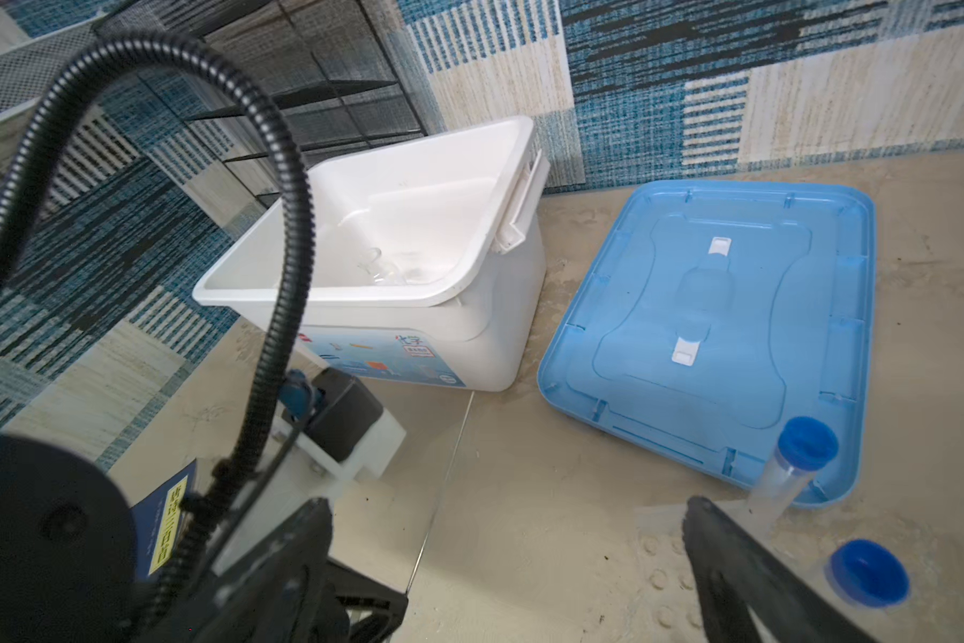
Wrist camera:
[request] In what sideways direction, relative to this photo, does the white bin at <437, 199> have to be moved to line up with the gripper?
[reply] Right.
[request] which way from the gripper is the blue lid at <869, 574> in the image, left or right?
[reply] Right.
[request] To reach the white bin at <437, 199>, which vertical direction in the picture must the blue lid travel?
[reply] Up.
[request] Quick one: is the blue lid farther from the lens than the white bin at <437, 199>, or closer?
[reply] Closer.
